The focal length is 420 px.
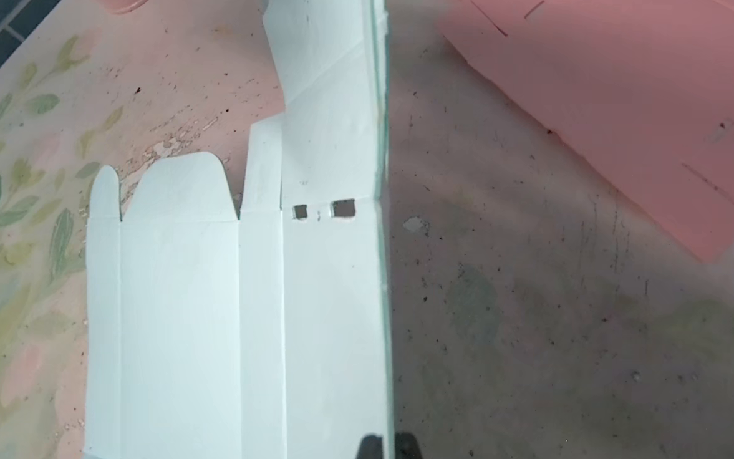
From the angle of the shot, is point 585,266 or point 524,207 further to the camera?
point 524,207

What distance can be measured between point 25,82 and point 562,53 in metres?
0.57

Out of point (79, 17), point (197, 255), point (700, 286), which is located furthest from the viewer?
point (79, 17)

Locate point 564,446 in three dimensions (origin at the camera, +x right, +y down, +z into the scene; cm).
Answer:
(10.0, 10.2, 21.2)

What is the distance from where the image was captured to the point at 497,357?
0.24 meters

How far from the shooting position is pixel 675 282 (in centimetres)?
22.0

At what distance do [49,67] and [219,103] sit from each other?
10.54 inches

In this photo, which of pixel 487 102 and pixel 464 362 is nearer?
pixel 464 362

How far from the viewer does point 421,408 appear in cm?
23.9

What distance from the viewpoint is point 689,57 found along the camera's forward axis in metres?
0.26

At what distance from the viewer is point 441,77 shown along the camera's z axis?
0.32 metres

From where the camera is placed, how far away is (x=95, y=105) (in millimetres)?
442

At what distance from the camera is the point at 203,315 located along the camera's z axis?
0.26 m

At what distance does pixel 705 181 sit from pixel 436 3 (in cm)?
23.0

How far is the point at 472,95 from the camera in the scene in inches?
11.86

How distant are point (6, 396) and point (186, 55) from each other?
31.0 centimetres

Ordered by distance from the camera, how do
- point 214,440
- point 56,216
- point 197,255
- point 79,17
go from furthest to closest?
point 79,17
point 56,216
point 197,255
point 214,440

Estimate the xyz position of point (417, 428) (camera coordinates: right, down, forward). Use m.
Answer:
(0.029, 0.103, 0.237)

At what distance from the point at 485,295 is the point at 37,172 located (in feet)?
1.46

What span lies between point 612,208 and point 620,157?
0.03 metres

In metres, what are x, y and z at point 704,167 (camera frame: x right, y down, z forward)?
(0.194, -0.034, 0.233)

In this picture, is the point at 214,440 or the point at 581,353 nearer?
the point at 581,353

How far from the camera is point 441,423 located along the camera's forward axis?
23.4cm
